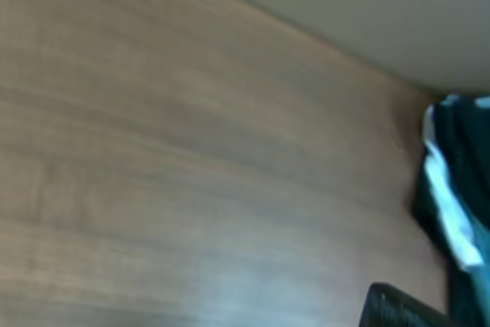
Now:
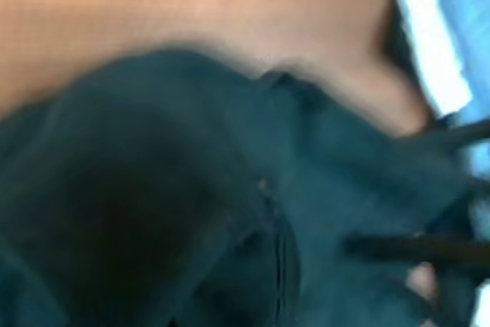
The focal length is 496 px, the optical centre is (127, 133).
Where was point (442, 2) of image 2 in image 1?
[456, 183]
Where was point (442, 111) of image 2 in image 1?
[461, 267]
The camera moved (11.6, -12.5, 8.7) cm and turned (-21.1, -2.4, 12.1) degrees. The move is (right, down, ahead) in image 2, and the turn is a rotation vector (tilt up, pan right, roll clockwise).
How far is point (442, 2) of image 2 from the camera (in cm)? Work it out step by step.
Match in image 1: (456, 183)
Lens distortion: small
Without the rotation = (456, 183) rotated by (21.1, 2.4, -12.1) degrees = (491, -84)
Parallax in y = -84 - 2 = -86 px
Pixels from centre = -84 - 133 = -217 px
Depth = (focal length × move down - pixels from centre × move ahead) / parallax = (496 × (-12.5) - (-217) × 8.7) / (-86) = (-6200 - (-1887.9)) / (-86) = -4312.1 / (-86) = 50.1 cm
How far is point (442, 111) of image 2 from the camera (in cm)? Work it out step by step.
Match in image 1: (461, 267)
Lens distortion: small
Without the rotation = (461, 267) rotated by (21.1, 2.4, -12.1) degrees = (492, 7)
Parallax in y = 7 - 111 = -104 px
Pixels from centre = 7 - 133 = -126 px
Depth = (focal length × move down - pixels from centre × move ahead) / parallax = (496 × (-12.5) - (-126) × 8.7) / (-104) = (-6200 - (-1096.2)) / (-104) = -5103.8 / (-104) = 49.1 cm
